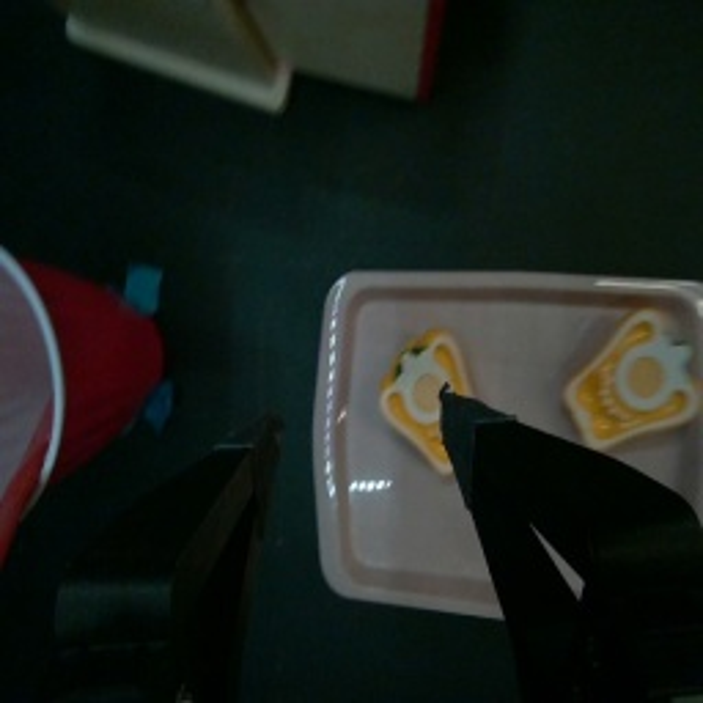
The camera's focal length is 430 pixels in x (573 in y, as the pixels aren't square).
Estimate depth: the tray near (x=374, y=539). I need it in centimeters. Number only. 26.8
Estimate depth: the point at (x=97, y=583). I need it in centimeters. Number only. 7.0
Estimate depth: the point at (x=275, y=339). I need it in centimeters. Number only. 26.9
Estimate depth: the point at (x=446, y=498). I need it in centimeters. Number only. 26.0
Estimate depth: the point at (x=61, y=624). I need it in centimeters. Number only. 6.9
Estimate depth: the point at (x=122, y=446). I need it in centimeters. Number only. 29.1
